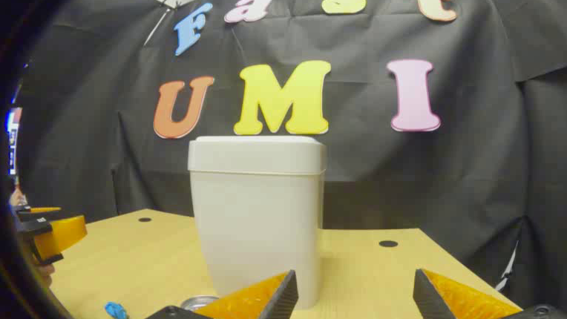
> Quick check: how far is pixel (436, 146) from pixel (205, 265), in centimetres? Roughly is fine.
77 cm.
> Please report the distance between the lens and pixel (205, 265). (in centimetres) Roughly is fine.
46 cm.
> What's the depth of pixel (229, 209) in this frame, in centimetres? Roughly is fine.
31 cm.
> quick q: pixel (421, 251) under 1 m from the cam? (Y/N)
Y.
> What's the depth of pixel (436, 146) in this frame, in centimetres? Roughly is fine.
65 cm.
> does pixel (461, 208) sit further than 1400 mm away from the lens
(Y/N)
N.
